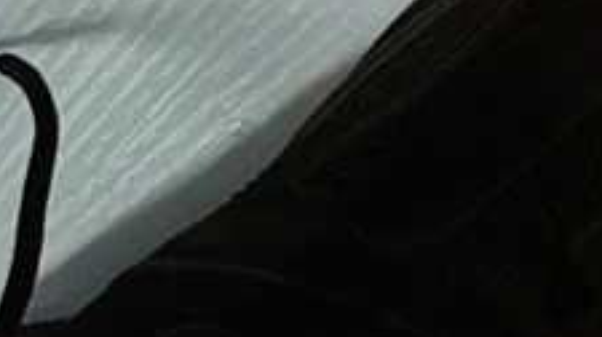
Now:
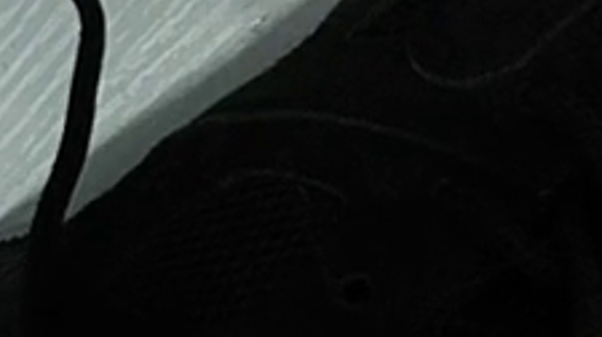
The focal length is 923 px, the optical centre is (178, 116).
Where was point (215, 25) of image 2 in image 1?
[197, 128]
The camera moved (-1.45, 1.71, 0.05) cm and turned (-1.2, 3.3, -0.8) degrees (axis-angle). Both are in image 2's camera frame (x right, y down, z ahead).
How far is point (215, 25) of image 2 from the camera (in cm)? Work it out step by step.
Same point in image 1: (197, 128)
Lens distortion: small
With the camera's turn undone = (197, 128) rotated by (1.2, -3.3, 0.8) degrees = (144, 109)
Disparity in y = 109 - 25 = 84 px
Pixels from centre = 109 - 116 = -7 px
Depth = (focal length * move down - pixels from centre * move ahead) / disparity = (923 * 1.71 - (-7) * 0.05) / 84 = (1578.33 - (-0.35)) / 84 = 1578.68 / 84 = 18.8 cm
